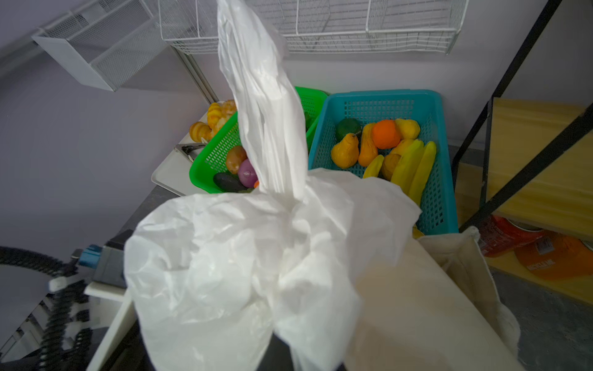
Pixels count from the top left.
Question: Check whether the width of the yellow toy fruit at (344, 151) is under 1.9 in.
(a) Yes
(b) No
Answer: b

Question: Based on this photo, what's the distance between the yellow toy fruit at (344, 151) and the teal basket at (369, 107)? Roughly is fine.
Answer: 5 in

